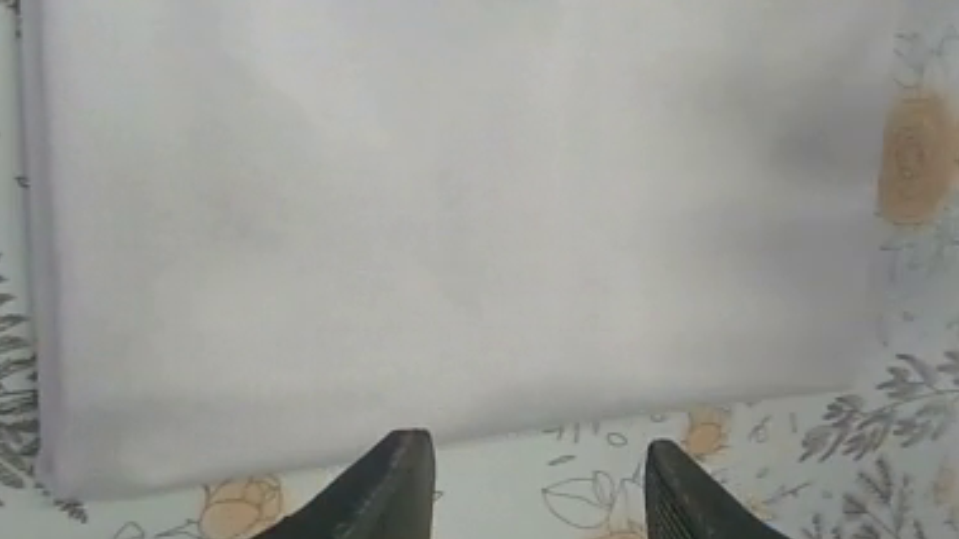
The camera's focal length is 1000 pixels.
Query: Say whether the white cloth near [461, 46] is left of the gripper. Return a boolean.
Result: True
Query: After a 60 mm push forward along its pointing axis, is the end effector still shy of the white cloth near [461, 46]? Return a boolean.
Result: True
